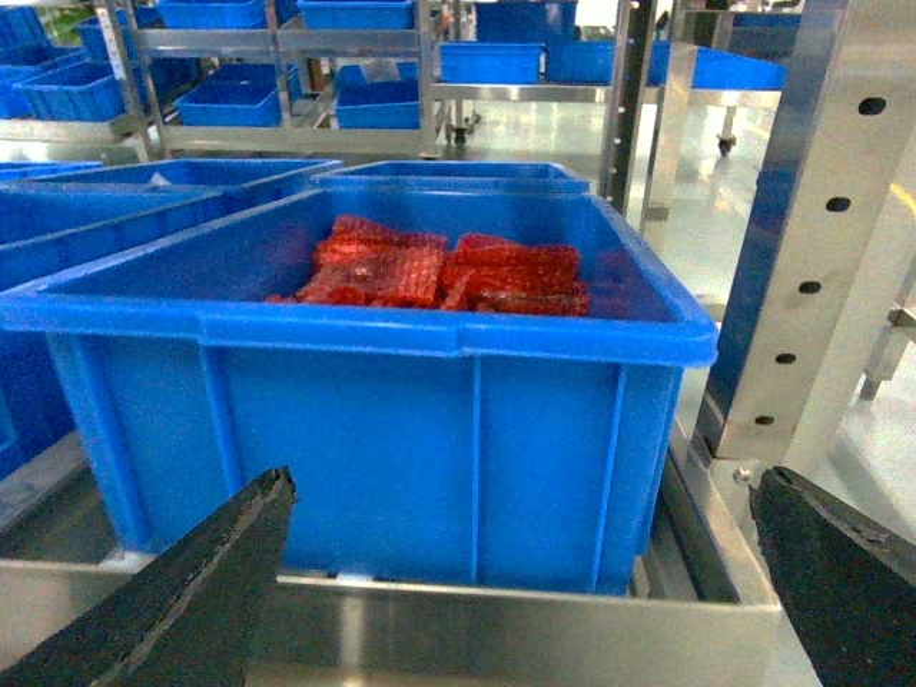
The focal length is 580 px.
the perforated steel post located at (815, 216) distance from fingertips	293 millimetres
